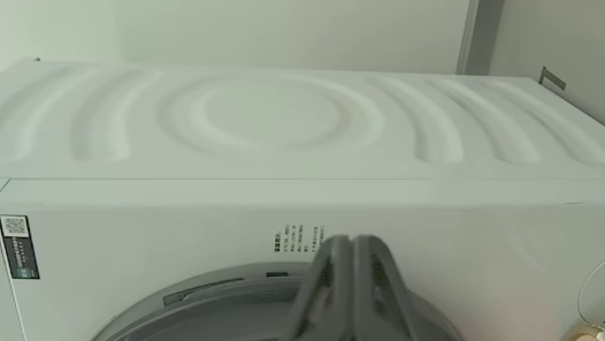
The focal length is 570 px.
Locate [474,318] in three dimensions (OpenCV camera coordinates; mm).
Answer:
(172, 149, 544)

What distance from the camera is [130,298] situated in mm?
519

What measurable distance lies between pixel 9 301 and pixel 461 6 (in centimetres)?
89.8

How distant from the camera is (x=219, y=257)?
51.6 centimetres

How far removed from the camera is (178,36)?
1063 millimetres

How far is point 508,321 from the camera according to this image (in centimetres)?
55.1

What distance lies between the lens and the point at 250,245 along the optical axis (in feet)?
1.67

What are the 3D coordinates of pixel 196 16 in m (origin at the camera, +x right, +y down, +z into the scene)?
(-0.190, -0.269, 1.053)

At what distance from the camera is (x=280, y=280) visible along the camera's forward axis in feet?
1.64

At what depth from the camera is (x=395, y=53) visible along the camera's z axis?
3.584ft

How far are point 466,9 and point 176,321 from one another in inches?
32.50

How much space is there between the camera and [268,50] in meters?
1.08

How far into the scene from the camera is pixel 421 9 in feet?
3.49

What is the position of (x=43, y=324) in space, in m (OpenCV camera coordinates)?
(-0.237, 0.140, 0.506)

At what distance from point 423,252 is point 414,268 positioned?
0.060 feet
